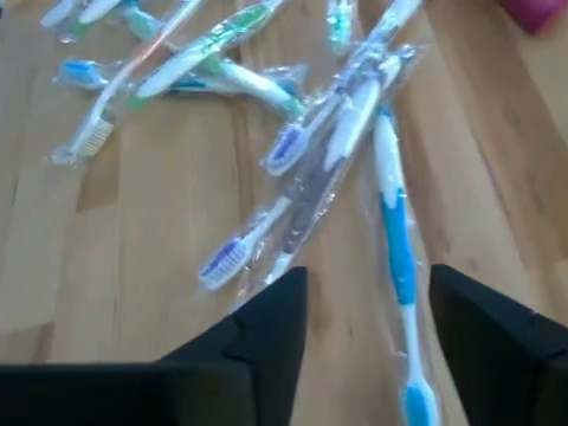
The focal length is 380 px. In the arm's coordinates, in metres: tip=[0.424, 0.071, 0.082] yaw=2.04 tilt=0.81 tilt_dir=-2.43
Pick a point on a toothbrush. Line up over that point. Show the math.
Toothbrush: pixel (417, 398)
Where the gripper would land: (404, 320)
Gap right in the picture ≈ 0.004 m
Gap up in the picture ≈ -0.034 m
Picture right, in the arm's axes = (cos(yaw), sin(yaw)) = (cos(2.04), sin(2.04)) = (-0.452, 0.892)
Picture up, in the arm's axes = (-sin(yaw), cos(yaw)) = (-0.892, -0.452)
Move = gap right × picture right + gap up × picture up = 0.004 × (-0.452, 0.892) + (-0.034) × (-0.892, -0.452) = (0.029, 0.019) m
Goal = tip + move = (0.424, 0.071) + (0.029, 0.019) = (0.453, 0.090) m
Length of the move = √(0.029² + 0.019²) = 0.035 m
Lined up before moving (within 0.02 m)? 0.035 ≥ 0.02, so no
